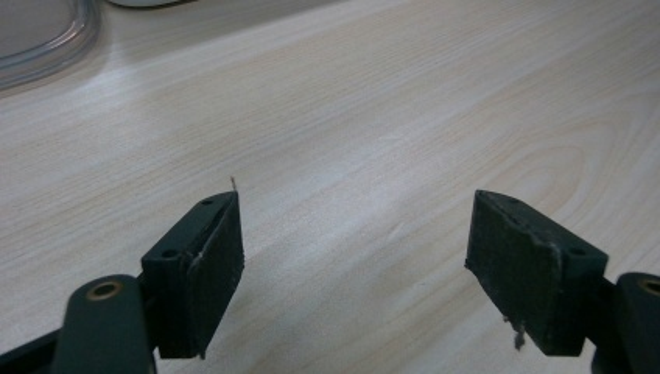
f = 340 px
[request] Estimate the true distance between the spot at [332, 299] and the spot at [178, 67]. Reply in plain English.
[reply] As the crow flies, the spot at [332, 299] to the spot at [178, 67] is 123 millimetres.
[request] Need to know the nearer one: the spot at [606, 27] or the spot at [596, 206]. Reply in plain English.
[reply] In the depth comparison of the spot at [606, 27] and the spot at [596, 206], the closer one is the spot at [596, 206].
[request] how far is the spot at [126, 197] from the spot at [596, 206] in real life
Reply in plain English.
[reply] Between the spot at [596, 206] and the spot at [126, 197], the distance is 188 millimetres.
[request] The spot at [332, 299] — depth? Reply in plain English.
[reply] The estimated depth of the spot at [332, 299] from the camera is 110 millimetres.
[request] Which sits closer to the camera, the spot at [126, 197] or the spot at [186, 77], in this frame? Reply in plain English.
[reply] For the spot at [126, 197] versus the spot at [186, 77], closer to the camera is the spot at [126, 197].
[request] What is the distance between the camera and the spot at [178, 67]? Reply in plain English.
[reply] From where the picture was taken, the spot at [178, 67] is about 154 millimetres away.
